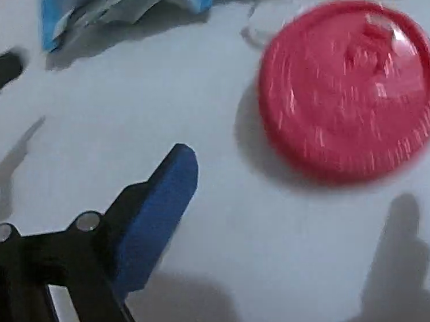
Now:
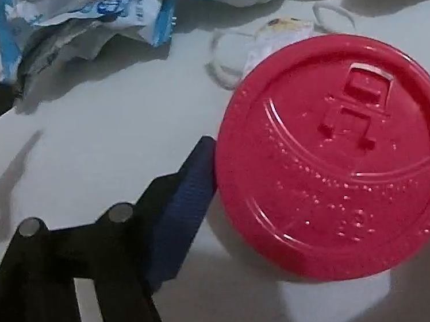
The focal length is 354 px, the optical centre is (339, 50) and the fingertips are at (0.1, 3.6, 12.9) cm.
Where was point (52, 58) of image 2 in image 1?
[99, 16]
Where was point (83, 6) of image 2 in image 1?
out of view
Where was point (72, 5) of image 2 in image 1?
out of view
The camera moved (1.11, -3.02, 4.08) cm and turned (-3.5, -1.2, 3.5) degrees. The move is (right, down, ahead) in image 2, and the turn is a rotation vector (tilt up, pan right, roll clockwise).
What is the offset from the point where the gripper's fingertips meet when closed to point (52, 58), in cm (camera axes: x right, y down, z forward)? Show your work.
Same point in image 1: (99, 16)
Lens distortion: too large to triangulate
Depth by eye ~ 15.4 cm
Right of the camera ~ -16.6 cm
Down from the camera ~ 0.5 cm
From the fingertips = (right, down, depth) - fingertips = (-16.6, 0.5, 15.4) - (0.1, 3.6, 12.9) = (-16.7, -3.1, 2.5) cm
Is that point where the fingertips would close? no
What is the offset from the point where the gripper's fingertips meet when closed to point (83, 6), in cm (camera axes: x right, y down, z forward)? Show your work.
Same point in image 1: out of view, so can't triangulate
Depth by eye ~ 15.8 cm
Right of the camera ~ -14.3 cm
Down from the camera ~ -2.5 cm
From the fingertips = (right, down, depth) - fingertips = (-14.3, -2.5, 15.8) - (0.1, 3.6, 12.9) = (-14.4, -6.1, 2.9) cm
Is that point where the fingertips would close? no
